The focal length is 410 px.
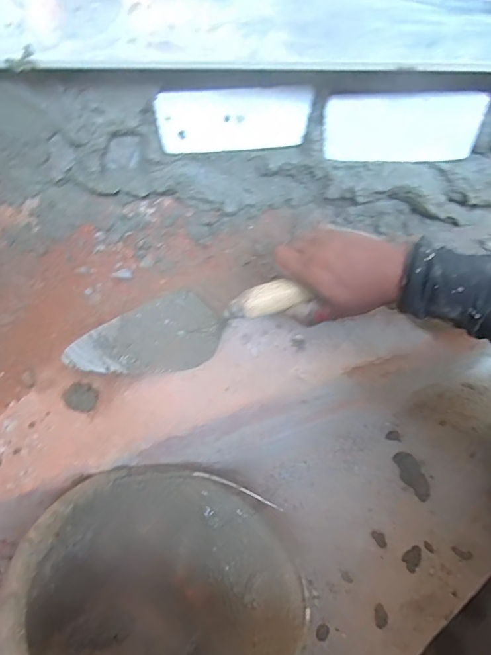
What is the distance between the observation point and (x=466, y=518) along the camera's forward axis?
0.524 meters

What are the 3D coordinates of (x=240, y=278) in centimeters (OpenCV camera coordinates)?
(-0.7, -6.4, 54.1)

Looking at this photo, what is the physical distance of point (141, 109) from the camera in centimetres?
52.7

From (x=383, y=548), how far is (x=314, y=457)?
0.136 m

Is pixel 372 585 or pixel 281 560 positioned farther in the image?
pixel 372 585

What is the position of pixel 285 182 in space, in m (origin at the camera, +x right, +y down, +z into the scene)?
(0.055, -0.199, 0.560)

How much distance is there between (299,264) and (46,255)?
37.4cm

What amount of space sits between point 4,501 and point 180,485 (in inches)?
6.71

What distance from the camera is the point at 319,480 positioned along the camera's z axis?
0.561 metres

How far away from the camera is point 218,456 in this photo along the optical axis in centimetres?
49.6

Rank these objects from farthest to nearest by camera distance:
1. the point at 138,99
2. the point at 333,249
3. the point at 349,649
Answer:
the point at 138,99 → the point at 349,649 → the point at 333,249

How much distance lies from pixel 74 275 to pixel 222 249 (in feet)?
0.665

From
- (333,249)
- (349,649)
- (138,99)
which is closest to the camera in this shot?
(333,249)

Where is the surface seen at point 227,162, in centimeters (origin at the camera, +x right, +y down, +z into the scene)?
(-2.4, -22.6, 56.0)

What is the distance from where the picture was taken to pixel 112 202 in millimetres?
598

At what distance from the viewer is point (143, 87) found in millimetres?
508

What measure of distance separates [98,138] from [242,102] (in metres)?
0.199

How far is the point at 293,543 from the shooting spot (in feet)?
1.699

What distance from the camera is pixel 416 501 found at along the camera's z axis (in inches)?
21.16

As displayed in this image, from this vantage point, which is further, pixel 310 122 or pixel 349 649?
pixel 310 122

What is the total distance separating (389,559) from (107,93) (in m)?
0.679

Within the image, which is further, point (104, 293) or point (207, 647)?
point (104, 293)

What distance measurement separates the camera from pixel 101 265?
565mm
